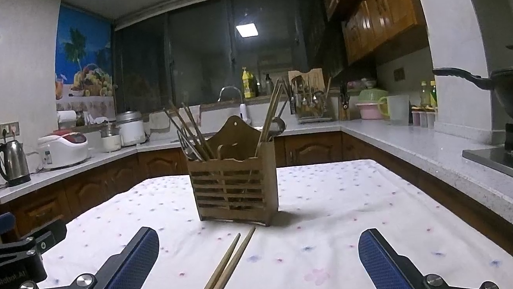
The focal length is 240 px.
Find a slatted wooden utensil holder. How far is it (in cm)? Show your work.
Pixel: (231, 190)
Edges: (228, 119), (235, 220)
Apparent size = sqrt((235 - 228)^2 + (220 - 119)^2) = 101 px
Physical size: about 18.7 cm
Distance = focal length * physical size / apparent size = 240 * 18.7 / 101 = 44.4 cm
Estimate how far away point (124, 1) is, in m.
1.765
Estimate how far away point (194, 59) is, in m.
2.150
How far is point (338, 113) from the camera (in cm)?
181.8
